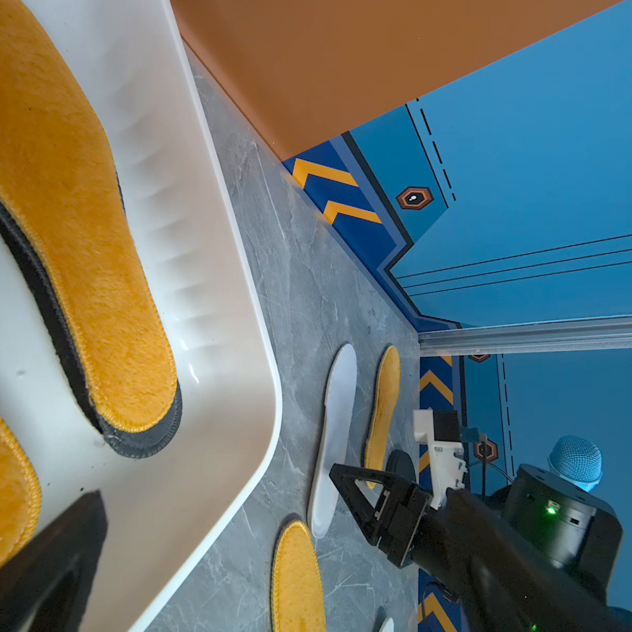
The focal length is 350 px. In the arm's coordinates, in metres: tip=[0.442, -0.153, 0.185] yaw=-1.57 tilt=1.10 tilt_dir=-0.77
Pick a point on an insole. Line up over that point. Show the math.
Insole: pixel (23, 130)
Spot straight below the gripper: (33, 456)
Offset right in the picture ~ -0.035 m
Offset up in the picture ~ 0.152 m
Picture right, in the arm's axes = (cos(yaw), sin(yaw)) = (cos(-1.57), sin(-1.57)) = (0.001, -1.000)
Picture up, in the arm's axes = (-sin(yaw), cos(yaw)) = (1.000, 0.001)
Move = offset right * picture right + offset up * picture up = -0.035 * (0.001, -1.000) + 0.152 * (1.000, 0.001) = (0.152, 0.035) m
Goal = tip + move = (0.442, -0.153) + (0.152, 0.035) = (0.594, -0.118) m
Distance to move = sqrt(0.152**2 + 0.035**2) = 0.156 m
Lined up to begin with (within 0.02 m)? 0.156 >= 0.02, so no
